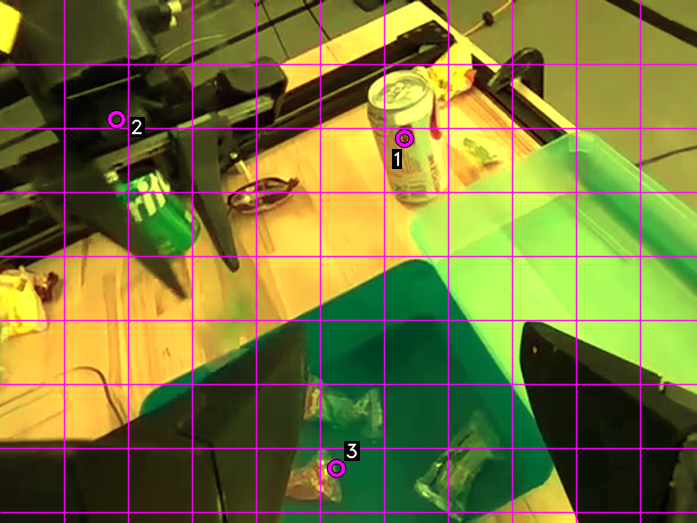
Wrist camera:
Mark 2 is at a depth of twenty-four centimetres.
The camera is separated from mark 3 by thirty-six centimetres.
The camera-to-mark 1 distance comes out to forty-two centimetres.
